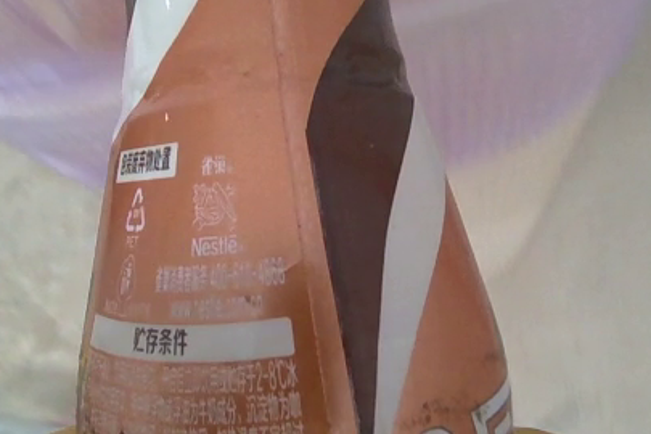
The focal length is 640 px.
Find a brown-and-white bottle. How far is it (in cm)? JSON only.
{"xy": [282, 248], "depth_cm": 6.0}
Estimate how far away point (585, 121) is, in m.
0.436
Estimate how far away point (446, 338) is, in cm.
6.5
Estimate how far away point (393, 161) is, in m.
0.066
